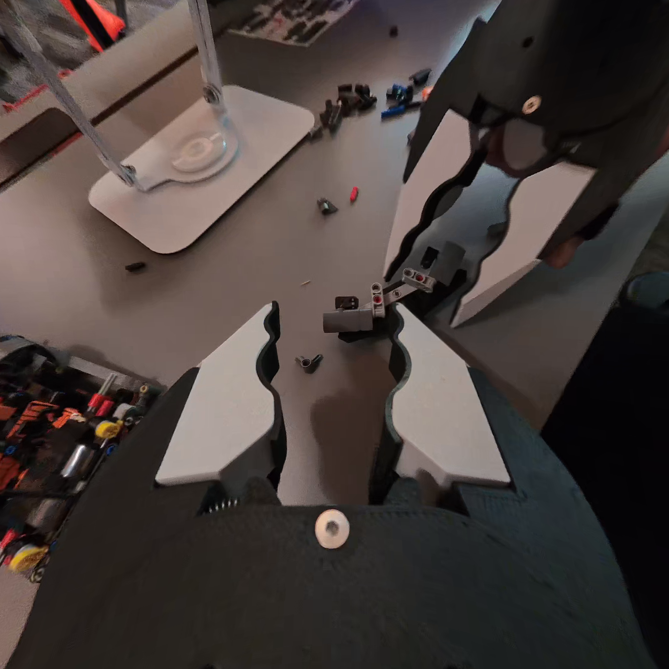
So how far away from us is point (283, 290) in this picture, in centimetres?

22.8 centimeters

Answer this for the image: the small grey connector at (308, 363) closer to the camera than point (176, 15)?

yes

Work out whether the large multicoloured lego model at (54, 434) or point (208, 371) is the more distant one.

the large multicoloured lego model at (54, 434)

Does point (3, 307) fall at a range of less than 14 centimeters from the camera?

no

